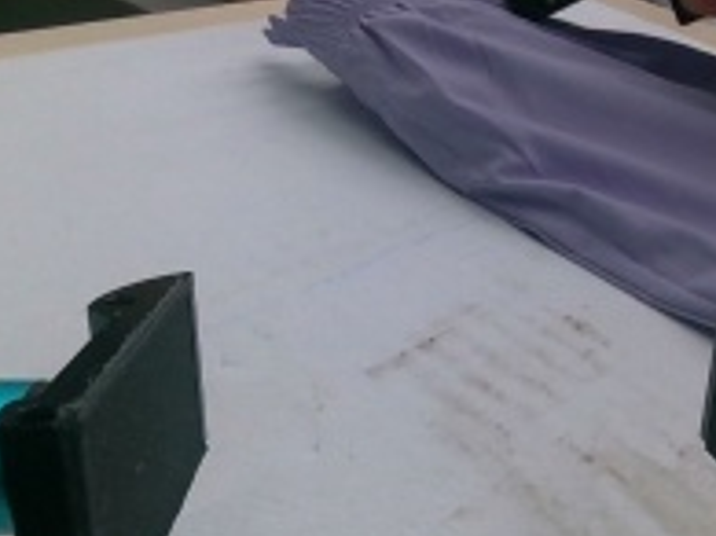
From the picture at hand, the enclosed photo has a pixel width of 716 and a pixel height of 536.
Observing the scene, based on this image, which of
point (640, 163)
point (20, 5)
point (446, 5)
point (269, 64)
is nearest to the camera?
point (640, 163)

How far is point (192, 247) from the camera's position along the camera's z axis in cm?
25.1

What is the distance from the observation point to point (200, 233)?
0.848 feet

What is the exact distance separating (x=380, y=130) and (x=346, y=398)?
0.529ft

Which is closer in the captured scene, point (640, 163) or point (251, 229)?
point (251, 229)

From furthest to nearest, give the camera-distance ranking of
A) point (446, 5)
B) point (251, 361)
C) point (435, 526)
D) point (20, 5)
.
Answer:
point (20, 5) > point (446, 5) > point (251, 361) > point (435, 526)

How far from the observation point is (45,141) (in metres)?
0.299

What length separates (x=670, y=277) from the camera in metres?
0.254

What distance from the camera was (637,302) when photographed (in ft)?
0.832

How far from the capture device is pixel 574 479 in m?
0.188

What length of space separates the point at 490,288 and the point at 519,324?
0.019 meters

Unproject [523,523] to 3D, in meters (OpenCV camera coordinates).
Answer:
(0.038, 0.058, 0.176)

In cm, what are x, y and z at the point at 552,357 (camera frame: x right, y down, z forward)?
(5.6, 2.6, 22.6)

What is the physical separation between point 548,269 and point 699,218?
6.9cm

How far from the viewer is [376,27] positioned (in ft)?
1.049

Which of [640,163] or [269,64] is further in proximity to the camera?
[269,64]

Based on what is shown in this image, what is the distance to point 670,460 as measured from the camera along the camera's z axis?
19.7 cm

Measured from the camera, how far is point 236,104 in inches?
13.51

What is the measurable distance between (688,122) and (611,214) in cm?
8.5

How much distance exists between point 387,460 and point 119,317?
10.7 cm

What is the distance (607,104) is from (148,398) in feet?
0.905

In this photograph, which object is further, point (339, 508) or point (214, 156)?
point (214, 156)

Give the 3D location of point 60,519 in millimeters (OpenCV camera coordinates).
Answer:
(-28, 24, 74)
